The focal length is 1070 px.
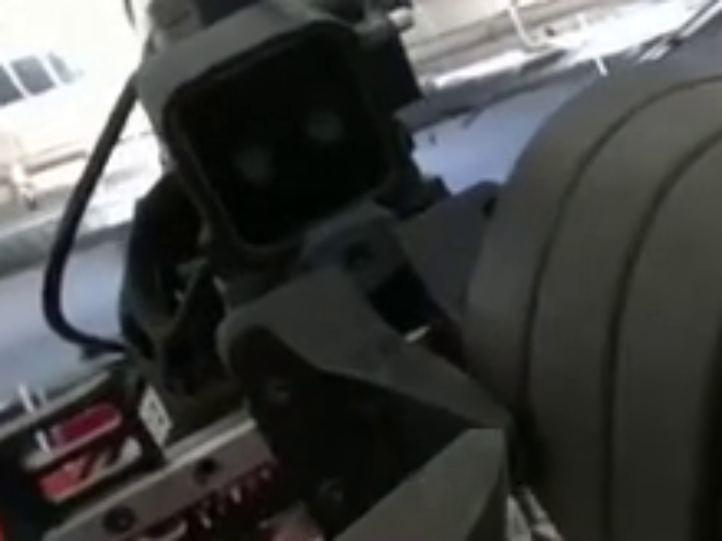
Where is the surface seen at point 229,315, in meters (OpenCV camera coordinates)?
(-0.028, 0.010, 0.248)

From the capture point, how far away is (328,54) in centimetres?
27.3

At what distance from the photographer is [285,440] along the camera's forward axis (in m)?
0.226

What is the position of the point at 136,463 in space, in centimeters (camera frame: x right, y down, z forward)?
(-5.0, 4.5, 25.6)

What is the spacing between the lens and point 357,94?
277mm

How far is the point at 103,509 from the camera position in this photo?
24.7 cm

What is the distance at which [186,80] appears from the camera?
26.5cm

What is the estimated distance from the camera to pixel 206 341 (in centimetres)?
25.7

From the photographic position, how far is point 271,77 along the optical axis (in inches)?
10.62

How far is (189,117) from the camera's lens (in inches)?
10.48

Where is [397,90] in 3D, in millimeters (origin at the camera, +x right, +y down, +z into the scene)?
(11, -47, 284)

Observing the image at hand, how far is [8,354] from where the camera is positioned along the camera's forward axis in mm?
5233
